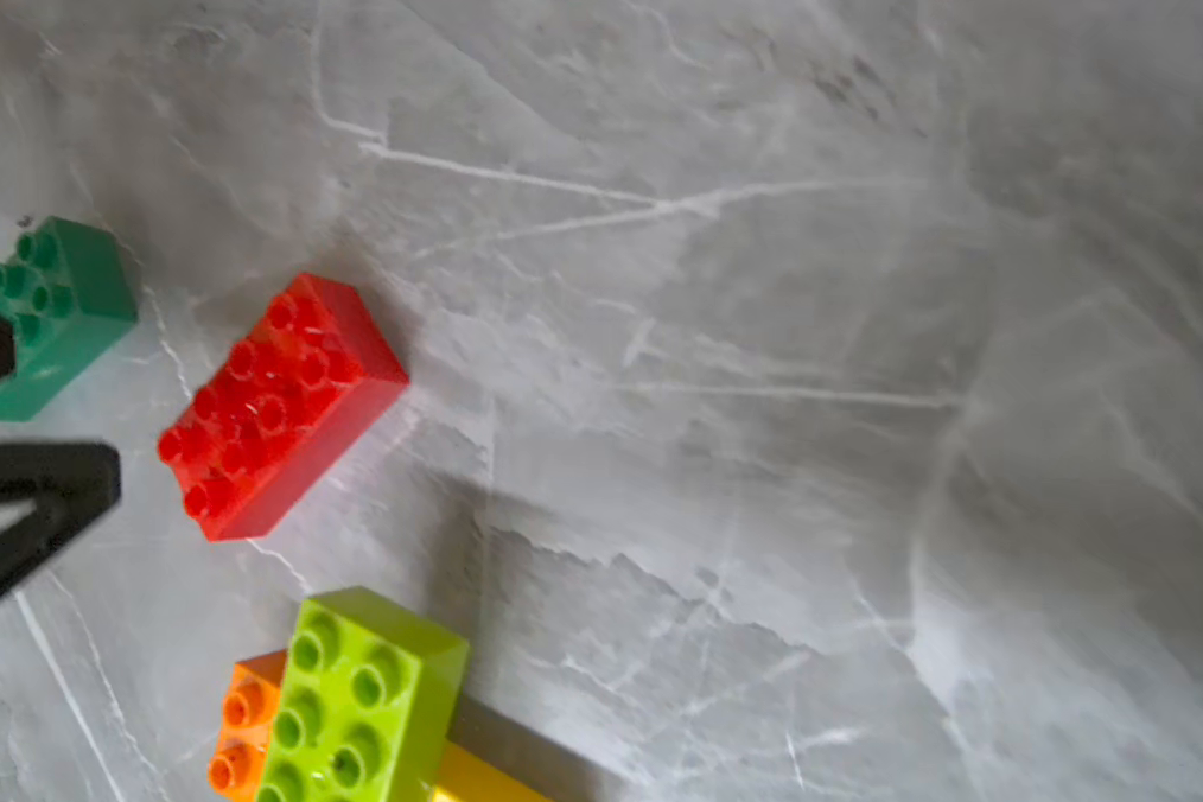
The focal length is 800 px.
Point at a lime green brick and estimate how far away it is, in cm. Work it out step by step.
Pixel: (370, 687)
Endpoints: (268, 754), (429, 795)
Size in the image = sqrt((429 - 268)^2 + (795 - 754)^2) = 166 px
True size: about 3.6 cm
Distance from the camera = focal length * true size / size in the image = 800 * 3.6 / 166 = 17.3 cm
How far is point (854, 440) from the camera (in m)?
0.157
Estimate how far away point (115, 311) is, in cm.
24.2
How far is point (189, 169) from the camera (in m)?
0.238
